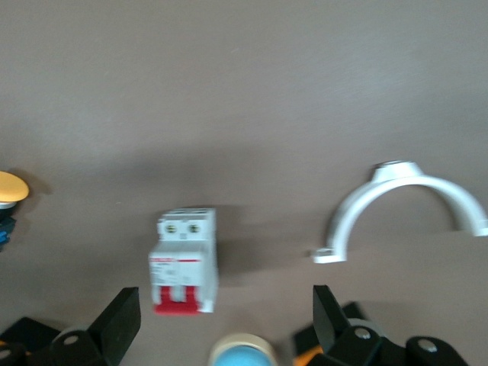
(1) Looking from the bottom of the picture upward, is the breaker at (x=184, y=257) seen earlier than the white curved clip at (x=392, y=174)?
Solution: Yes
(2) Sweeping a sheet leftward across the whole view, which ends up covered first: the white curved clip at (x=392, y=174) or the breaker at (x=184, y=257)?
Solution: The white curved clip
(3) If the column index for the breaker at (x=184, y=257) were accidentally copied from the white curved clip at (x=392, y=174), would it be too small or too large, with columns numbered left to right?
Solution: Too large
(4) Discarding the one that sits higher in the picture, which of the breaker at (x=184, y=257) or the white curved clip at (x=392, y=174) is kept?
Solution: The breaker
